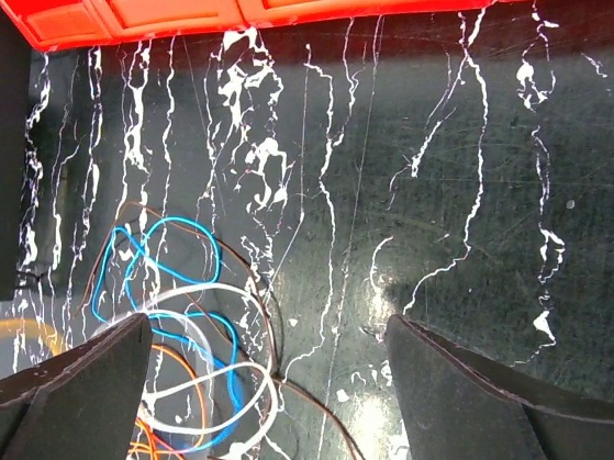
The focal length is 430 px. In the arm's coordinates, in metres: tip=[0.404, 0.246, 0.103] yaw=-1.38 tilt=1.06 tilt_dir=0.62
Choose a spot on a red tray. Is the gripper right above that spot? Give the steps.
Red tray: pixel (54, 24)
Going straight down, the gripper lands at: (372, 312)
Error right in the image ~ -0.230 m
Error up in the image ~ 0.216 m
Image right, in the arm's axes = (cos(yaw), sin(yaw)) = (cos(-1.38), sin(-1.38)) = (0.190, -0.982)
Image up, in the arm's axes = (-sin(yaw), cos(yaw)) = (0.982, 0.190)
Move = error right * image right + error up * image up = -0.230 * (0.190, -0.982) + 0.216 * (0.982, 0.190) = (0.168, 0.267) m
New position = tip + move = (0.404, 0.246) + (0.168, 0.267) = (0.572, 0.513) m
Length of the move = sqrt(0.168**2 + 0.267**2) = 0.315 m
Lined up (within 0.02 m)? 0.315 >= 0.02, so no
